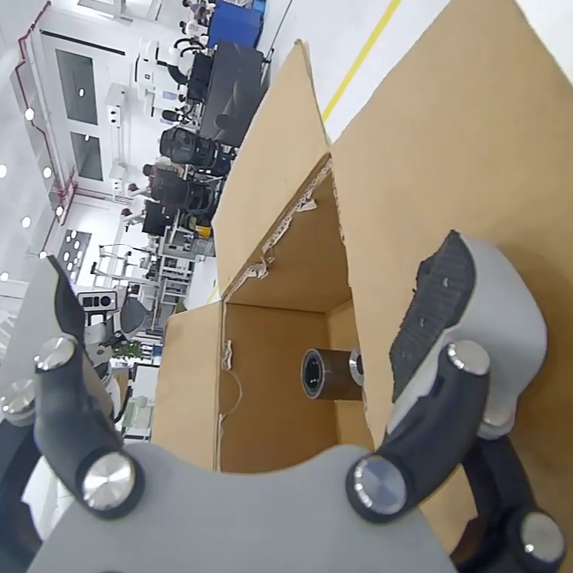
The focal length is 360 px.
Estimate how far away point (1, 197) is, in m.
6.292
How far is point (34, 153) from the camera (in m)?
6.835
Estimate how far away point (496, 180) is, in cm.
11.1
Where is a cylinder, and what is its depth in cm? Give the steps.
Location: (326, 370)
Edges: (331, 400), (332, 350)
Size in the image = √((332 − 331)² + (400 − 350)²) = 50 px
Physical size ≈ 5.0 cm
Depth = focal length × physical size ÷ size in the image = 360 × 5.0 ÷ 50 = 36.0 cm
